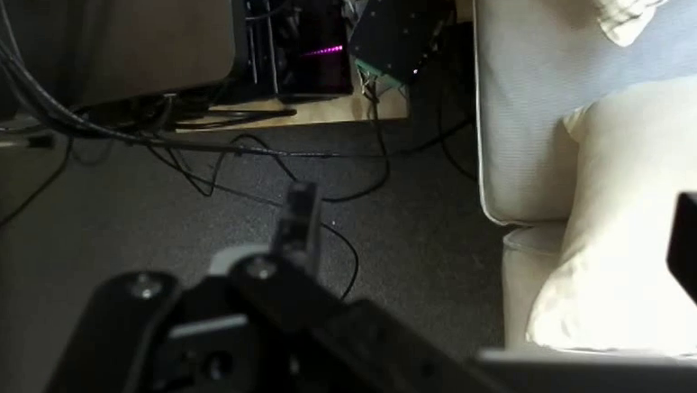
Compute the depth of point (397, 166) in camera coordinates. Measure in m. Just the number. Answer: 1.24
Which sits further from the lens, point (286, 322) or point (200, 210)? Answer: point (200, 210)
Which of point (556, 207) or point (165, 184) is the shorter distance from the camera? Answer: point (556, 207)
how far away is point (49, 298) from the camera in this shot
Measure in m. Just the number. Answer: 1.93
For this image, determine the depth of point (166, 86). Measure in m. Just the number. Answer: 0.53
